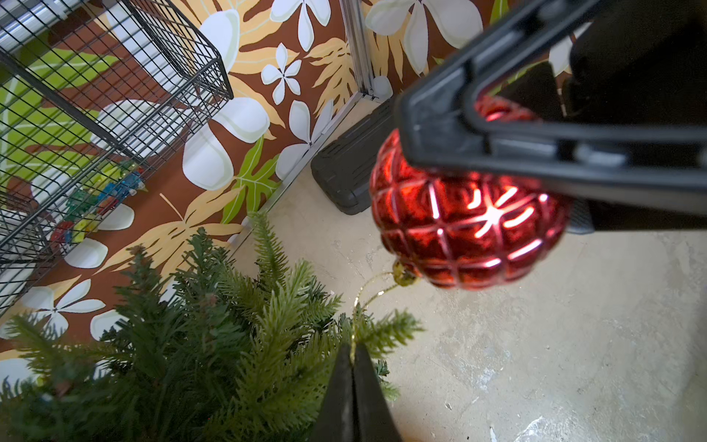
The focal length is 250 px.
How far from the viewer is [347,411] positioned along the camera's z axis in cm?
6.3

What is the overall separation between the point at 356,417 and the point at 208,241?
0.184 m

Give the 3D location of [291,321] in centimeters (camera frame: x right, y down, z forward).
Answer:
(-3.2, 5.2, 13.4)

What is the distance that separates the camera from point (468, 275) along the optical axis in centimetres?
6.4

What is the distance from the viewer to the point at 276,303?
136mm

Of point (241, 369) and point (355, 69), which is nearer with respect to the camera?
point (241, 369)

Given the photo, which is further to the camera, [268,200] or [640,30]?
[268,200]

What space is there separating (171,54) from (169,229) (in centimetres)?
26.4

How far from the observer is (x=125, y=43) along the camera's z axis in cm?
29.8

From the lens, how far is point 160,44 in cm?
30.0

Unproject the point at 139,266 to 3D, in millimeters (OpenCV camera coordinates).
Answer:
(-120, 25, 140)

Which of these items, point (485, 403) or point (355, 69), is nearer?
point (485, 403)

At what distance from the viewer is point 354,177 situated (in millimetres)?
451

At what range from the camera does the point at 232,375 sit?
13.6cm

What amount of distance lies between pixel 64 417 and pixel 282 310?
8.2 centimetres

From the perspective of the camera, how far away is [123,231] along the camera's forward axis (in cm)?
38.4

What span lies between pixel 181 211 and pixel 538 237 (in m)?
0.518
